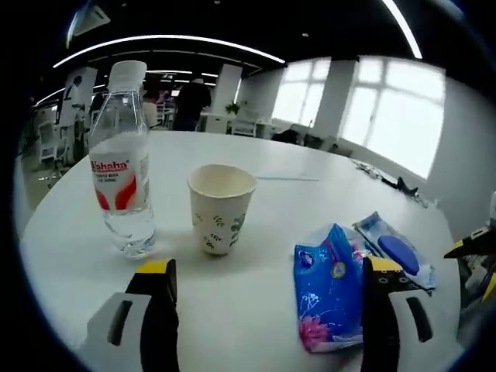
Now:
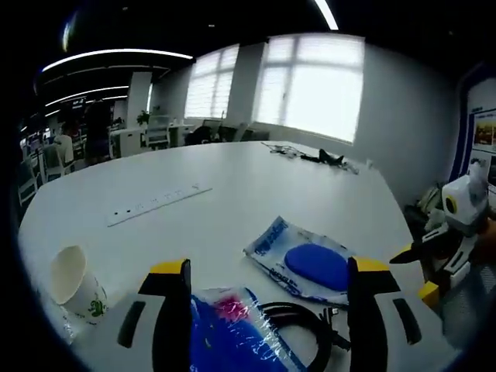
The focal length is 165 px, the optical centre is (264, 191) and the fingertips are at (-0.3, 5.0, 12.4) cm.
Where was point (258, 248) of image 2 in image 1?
[363, 226]
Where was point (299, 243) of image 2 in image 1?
[388, 234]
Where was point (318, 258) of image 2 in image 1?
[400, 248]
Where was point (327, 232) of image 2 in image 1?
[403, 237]
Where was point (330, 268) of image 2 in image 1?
[406, 256]
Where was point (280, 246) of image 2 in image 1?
[375, 230]
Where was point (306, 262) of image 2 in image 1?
[392, 246]
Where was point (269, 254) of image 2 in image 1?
[369, 233]
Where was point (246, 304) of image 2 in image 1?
[362, 252]
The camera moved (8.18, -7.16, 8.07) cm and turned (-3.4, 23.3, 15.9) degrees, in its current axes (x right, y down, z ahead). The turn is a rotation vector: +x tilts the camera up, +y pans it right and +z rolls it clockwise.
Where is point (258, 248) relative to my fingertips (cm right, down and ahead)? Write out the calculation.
In image 1: (363, 226)
Lens distortion: significant, but it mostly cancels in the depth
With the camera's turn undone = (363, 226) rotated by (3.4, -23.3, -15.9) degrees = (290, 196)
Disparity in y = 196 − 248 = -52 px
Pixels from centre = 196 − 191 = 5 px
Depth = (focal length × move down − pixels from centre × move ahead) / disparity = (165 × (-7.16) − 5 × 8.07) / (-52) = (-1181.4 − 40.35) / (-52) = -1221.75 / (-52) = 23.5 cm
Right of the camera ≈ -0.8 cm
Down from the camera ≈ 8.5 cm
From the fingertips = (right, down, depth) − fingertips = (-0.8, 8.5, 23.5) − (-0.3, 5.0, 12.4) = (-0.5, 3.5, 11.1) cm
If I closed now, would that point be between the fingertips? no
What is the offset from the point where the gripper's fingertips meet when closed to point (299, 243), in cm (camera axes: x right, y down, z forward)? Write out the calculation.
In image 1: (388, 234)
Lens distortion: significant, but it mostly cancels in the depth
With the camera's turn undone = (388, 234) rotated by (3.4, -23.3, -15.9) degrees = (308, 196)
Disparity in y = 196 − 243 = -47 px
Pixels from centre = 196 − 191 = 5 px
Depth = (focal length × move down − pixels from centre × move ahead) / disparity = (165 × (-7.16) − 5 × 8.07) / (-47) = (-1181.4 − 40.35) / (-47) = -1221.75 / (-47) = 26.0 cm
Right of the camera ≈ 5.9 cm
Down from the camera ≈ 8.7 cm
From the fingertips = (right, down, depth) − fingertips = (5.9, 8.7, 26.0) − (-0.3, 5.0, 12.4) = (6.2, 3.7, 13.6) cm
If I closed now, would that point be between the fingertips? no
